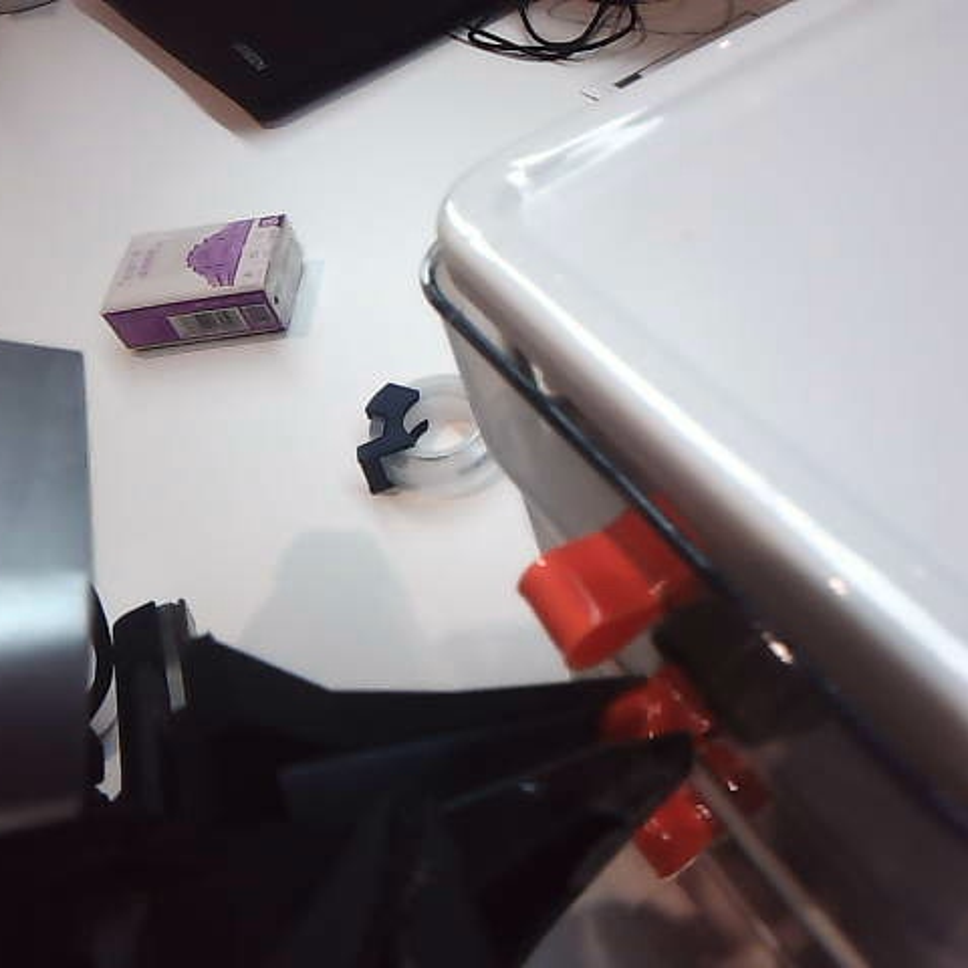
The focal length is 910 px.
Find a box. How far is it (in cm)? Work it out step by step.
Location: (204, 283)
Edge pixels: (105, 297), (301, 270)
Size in pixels = sqrt((301 - 105)^2 + (297 - 270)^2) = 198 px
Real size: about 8.3 cm
Depth = focal length * real size / size in pixels = 910 * 8.3 / 198 = 38.1 cm
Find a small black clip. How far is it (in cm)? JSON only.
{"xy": [390, 434], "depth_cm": 32.1}
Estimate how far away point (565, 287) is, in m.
0.132
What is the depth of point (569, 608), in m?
0.130
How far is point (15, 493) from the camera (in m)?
0.084
